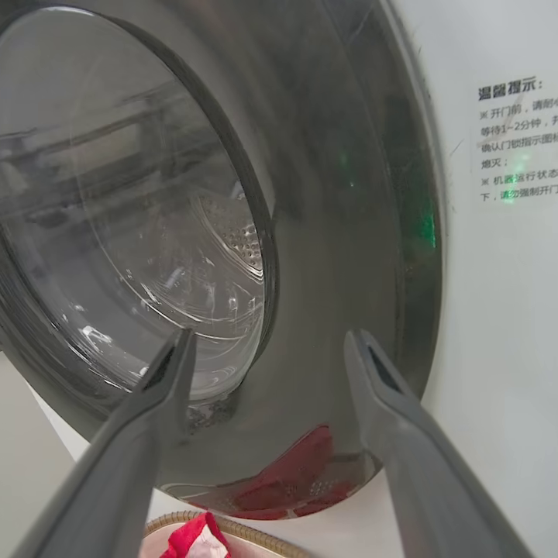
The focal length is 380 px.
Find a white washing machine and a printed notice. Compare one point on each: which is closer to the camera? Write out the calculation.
White washing machine: at (275, 173), depth ≈ 17.3 cm
Printed notice: at (519, 126), depth ≈ 15.1 cm
Depths: 15.1 < 17.3
Closer: printed notice
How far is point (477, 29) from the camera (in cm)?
14.3
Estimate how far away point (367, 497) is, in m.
0.302
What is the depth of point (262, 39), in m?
0.147
